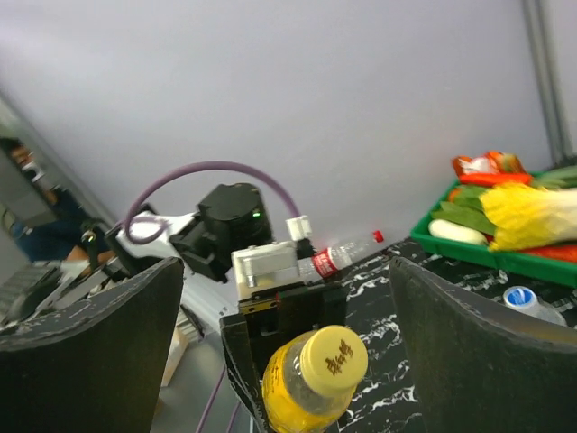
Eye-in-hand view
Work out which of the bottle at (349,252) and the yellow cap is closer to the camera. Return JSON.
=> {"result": "yellow cap"}
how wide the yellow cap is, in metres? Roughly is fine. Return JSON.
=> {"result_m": 0.03}
